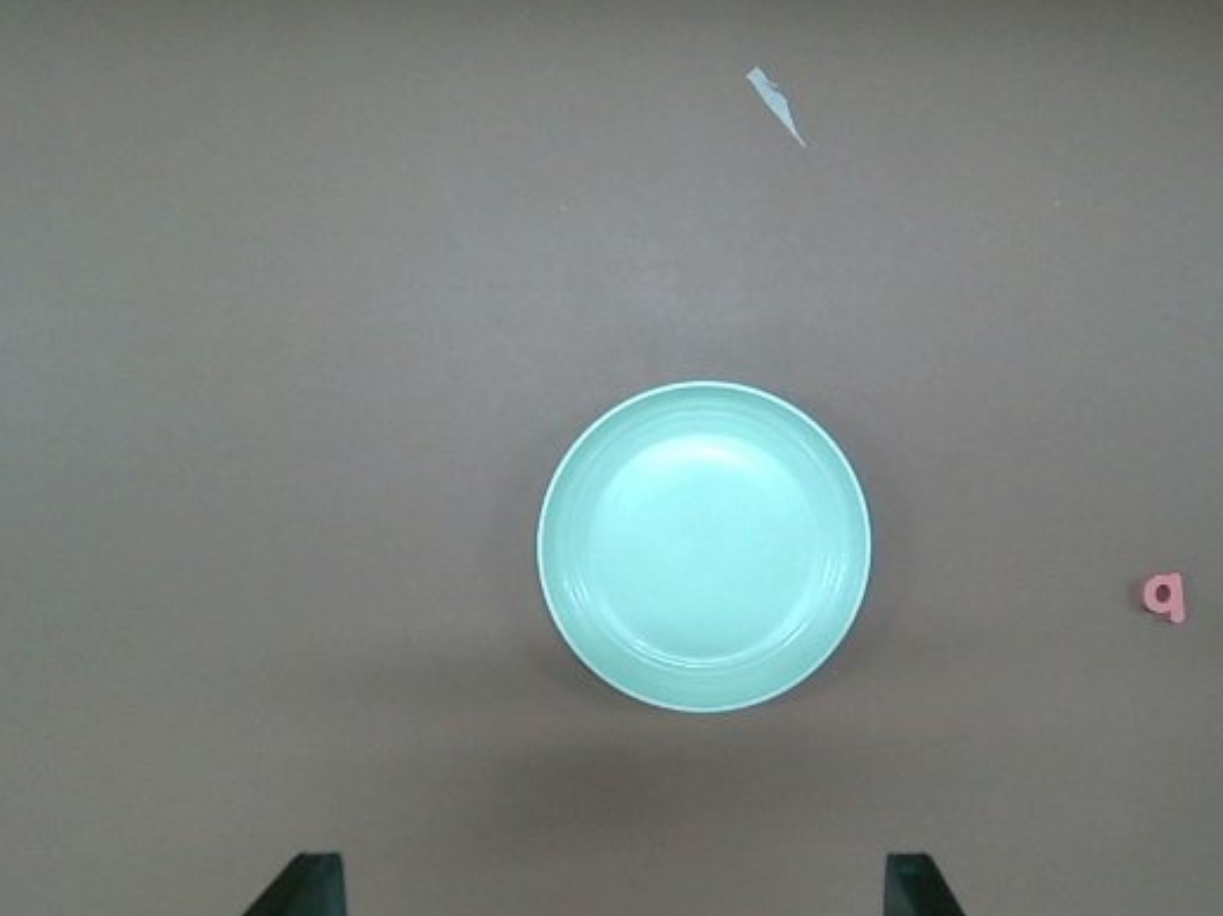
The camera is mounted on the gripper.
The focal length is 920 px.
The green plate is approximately 19.6 cm in width.
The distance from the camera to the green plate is 56.2 cm.
